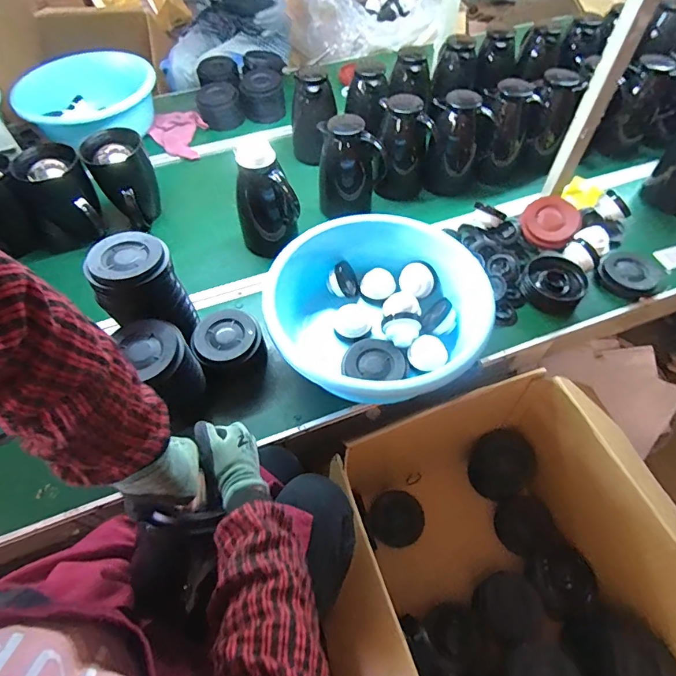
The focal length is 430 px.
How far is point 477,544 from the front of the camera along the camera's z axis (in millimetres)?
999

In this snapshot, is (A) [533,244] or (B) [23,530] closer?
(B) [23,530]

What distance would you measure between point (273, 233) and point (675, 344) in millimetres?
1470

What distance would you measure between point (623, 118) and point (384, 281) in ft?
2.555

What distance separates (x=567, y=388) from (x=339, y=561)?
56.3 cm

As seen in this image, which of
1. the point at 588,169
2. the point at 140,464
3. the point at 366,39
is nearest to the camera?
the point at 140,464

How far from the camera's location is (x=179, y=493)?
1.470 feet

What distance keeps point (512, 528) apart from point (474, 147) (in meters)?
0.931

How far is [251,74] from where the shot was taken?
3.752 ft

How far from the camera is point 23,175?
795mm

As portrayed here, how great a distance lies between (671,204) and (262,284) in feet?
3.108

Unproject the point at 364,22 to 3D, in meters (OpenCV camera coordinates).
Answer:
(0.085, -1.001, 1.363)

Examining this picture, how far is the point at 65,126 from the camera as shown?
98.3 cm

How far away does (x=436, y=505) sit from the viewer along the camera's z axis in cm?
104.5

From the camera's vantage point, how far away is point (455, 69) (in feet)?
3.645

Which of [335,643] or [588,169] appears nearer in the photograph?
[335,643]

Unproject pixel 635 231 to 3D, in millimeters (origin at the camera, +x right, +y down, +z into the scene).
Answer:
(683, -243, 985)

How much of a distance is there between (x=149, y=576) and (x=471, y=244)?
2.787ft

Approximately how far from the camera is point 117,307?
66.0 cm

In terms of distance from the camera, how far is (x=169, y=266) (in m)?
0.665

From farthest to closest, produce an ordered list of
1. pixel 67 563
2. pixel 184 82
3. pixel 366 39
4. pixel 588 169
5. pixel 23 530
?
pixel 366 39, pixel 184 82, pixel 588 169, pixel 23 530, pixel 67 563

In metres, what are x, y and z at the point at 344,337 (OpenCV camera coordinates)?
(0.012, -0.001, 0.863)

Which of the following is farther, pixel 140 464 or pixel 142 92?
pixel 142 92
